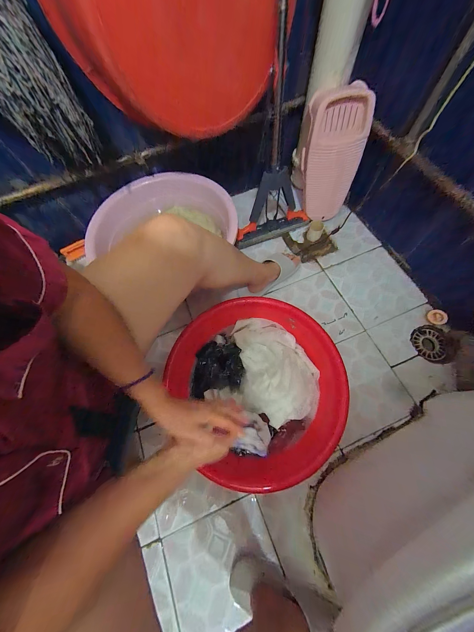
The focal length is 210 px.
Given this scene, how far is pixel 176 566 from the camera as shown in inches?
18.94

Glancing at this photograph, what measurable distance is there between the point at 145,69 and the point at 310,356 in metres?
0.858

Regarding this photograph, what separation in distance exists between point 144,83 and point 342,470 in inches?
44.72

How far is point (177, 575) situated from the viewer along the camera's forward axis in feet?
1.560

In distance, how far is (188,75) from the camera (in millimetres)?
507

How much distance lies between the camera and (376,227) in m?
0.770

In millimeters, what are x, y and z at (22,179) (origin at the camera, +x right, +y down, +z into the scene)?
(-613, -389, 597)

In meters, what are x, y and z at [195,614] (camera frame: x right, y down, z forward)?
(-0.087, 0.626, 0.439)

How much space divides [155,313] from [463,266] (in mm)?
811

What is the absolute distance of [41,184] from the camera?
61.2 cm

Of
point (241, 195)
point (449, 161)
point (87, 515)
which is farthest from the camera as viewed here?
point (241, 195)

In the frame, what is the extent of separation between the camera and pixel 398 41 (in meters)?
0.553

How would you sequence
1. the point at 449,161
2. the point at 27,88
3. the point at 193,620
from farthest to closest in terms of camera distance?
the point at 449,161 > the point at 193,620 > the point at 27,88

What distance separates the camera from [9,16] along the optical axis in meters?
0.332

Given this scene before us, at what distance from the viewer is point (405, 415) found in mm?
566

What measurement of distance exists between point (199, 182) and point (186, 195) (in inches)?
2.40

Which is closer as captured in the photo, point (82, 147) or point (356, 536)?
point (356, 536)

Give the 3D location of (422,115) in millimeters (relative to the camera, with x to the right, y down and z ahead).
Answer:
(446, -482, 503)

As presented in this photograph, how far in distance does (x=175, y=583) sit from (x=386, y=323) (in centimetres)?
86.3

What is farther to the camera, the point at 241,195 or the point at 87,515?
the point at 241,195

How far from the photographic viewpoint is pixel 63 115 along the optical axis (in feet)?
1.413

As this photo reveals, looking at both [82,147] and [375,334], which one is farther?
[375,334]

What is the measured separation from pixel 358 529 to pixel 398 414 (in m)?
0.294
